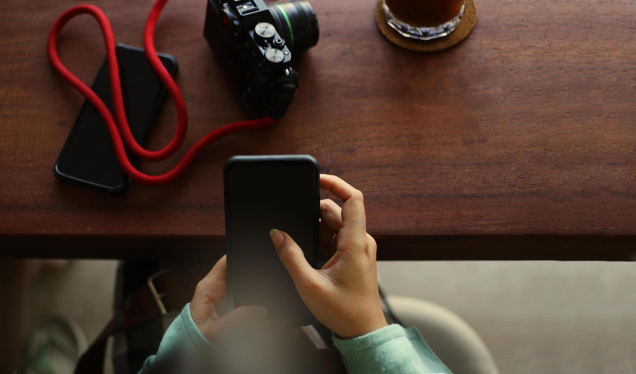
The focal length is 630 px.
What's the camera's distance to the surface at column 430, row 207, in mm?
540 millimetres or so.
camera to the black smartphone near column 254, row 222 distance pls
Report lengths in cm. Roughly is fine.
About 50 centimetres.
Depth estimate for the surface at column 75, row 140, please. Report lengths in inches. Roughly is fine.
Its depth is about 22 inches.
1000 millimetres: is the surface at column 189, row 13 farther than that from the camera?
No.
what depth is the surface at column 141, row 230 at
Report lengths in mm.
Roughly 541 millimetres from the viewpoint.
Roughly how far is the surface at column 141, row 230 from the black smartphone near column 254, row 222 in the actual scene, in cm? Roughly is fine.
Estimated: 11 centimetres.
